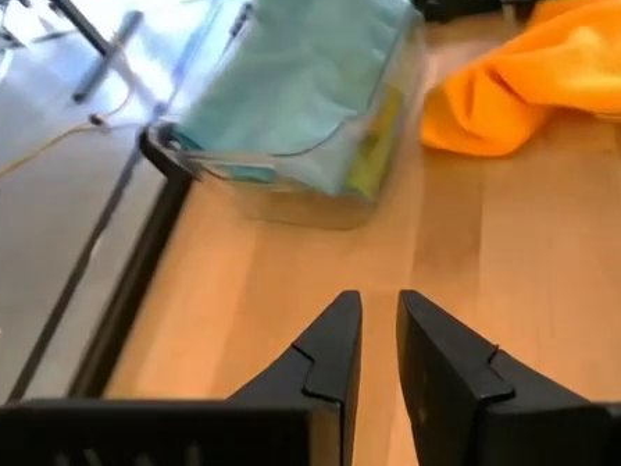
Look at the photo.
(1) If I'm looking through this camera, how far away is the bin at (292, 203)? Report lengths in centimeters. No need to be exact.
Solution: 40 cm
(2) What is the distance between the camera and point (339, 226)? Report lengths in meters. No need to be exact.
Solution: 0.37 m
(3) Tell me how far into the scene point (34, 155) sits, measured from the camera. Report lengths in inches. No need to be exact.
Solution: 94 in
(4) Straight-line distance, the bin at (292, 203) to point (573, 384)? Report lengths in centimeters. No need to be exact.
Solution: 25 cm
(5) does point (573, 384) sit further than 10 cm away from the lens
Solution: yes
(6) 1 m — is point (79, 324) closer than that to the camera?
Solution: no
